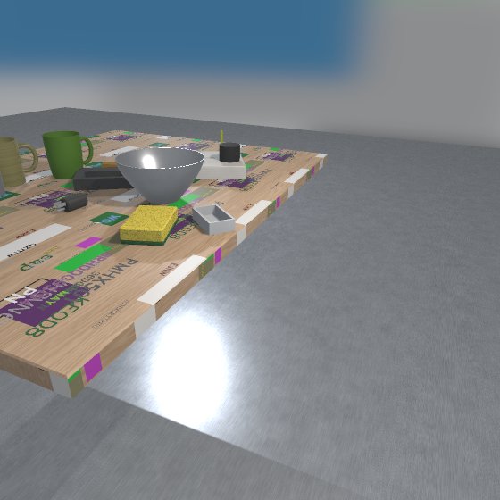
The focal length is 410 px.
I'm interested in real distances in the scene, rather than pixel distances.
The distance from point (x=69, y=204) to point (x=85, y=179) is 14 cm.
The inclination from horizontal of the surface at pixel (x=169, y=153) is 71 degrees.
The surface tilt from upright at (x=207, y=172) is 0 degrees.
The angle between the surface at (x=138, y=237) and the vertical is 1 degree.
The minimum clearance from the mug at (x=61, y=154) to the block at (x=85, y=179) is 1 cm.
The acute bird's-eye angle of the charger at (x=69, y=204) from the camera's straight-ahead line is 29 degrees.
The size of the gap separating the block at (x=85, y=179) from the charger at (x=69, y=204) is 9 cm.
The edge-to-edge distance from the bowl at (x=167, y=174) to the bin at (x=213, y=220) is 6 cm.
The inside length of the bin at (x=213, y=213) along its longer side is 7 cm.
